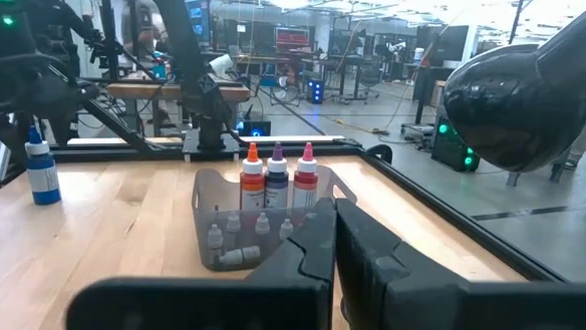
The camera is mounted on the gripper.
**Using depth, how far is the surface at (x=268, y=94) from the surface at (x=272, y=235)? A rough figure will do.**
13 ft

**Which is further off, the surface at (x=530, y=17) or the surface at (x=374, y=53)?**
the surface at (x=374, y=53)

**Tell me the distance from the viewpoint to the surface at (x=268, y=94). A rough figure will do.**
13 ft

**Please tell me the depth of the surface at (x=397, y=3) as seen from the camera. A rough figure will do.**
13 ft

